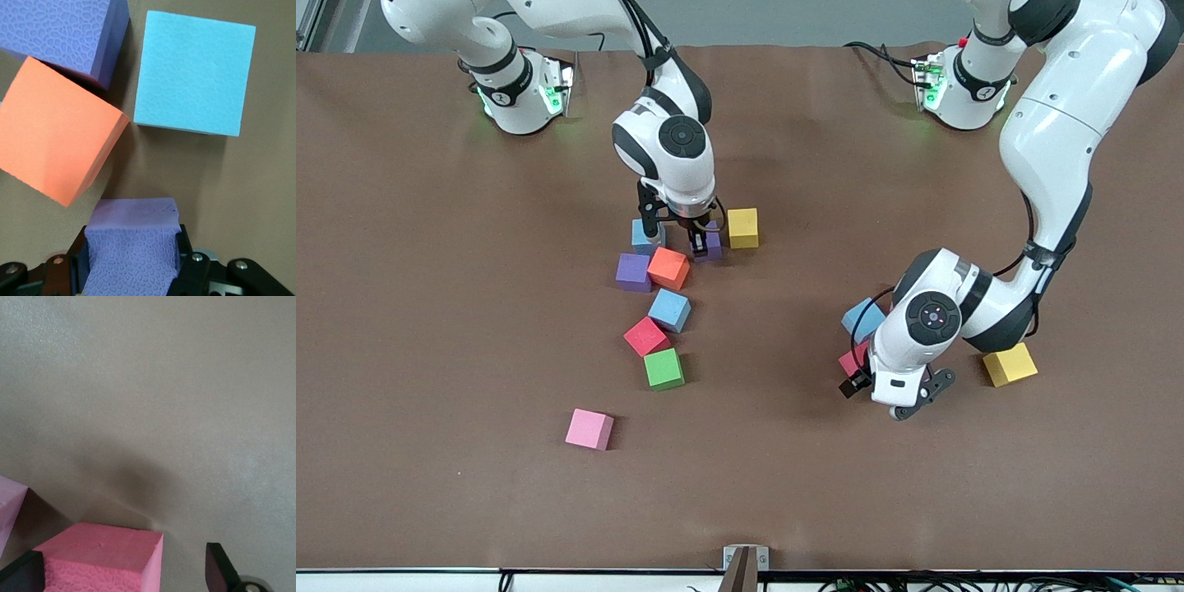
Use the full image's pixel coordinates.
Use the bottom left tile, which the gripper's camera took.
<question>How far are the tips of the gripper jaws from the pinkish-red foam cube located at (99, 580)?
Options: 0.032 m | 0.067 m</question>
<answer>0.032 m</answer>
